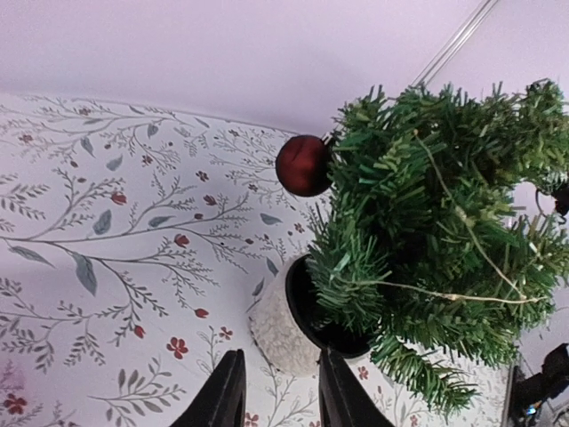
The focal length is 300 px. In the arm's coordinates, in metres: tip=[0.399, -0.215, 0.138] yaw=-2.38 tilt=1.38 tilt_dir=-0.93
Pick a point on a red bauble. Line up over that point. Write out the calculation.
Red bauble: pixel (303, 159)
Where the gripper would land: (175, 416)
Offset right in the picture ≈ 0.015 m
Offset up in the picture ≈ 0.147 m
Picture right, in the arm's axes = (cos(yaw), sin(yaw)) = (cos(-2.38), sin(-2.38)) = (-0.724, -0.690)
Picture up, in the arm's axes = (-sin(yaw), cos(yaw)) = (0.690, -0.724)
Move = offset right × picture right + offset up × picture up = 0.015 × (-0.724, -0.690) + 0.147 × (0.690, -0.724) = (0.091, -0.117) m
Goal = tip + move = (0.399, -0.215) + (0.091, -0.117) = (0.490, -0.332) m
Length of the move = √(0.091² + (-0.117)²) = 0.148 m
Already lined up (within 0.02 m)? 0.148 ≥ 0.02, so no
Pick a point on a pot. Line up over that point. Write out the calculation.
Pot: pixel (287, 337)
Where the gripper would land: (175, 416)
Offset right in the picture ≈ 0.059 m
Offset up in the picture ≈ 0.064 m
Picture right, in the arm's axes = (cos(yaw), sin(yaw)) = (cos(-2.38), sin(-2.38)) = (-0.724, -0.690)
Picture up, in the arm's axes = (-sin(yaw), cos(yaw)) = (0.690, -0.724)
Move = offset right × picture right + offset up × picture up = 0.059 × (-0.724, -0.690) + 0.064 × (0.690, -0.724) = (0.001, -0.087) m
Goal = tip + move = (0.399, -0.215) + (0.001, -0.087) = (0.400, -0.302) m
Length of the move = √(0.001² + (-0.087)²) = 0.087 m
Already lined up (within 0.02 m)? 0.087 ≥ 0.02, so no
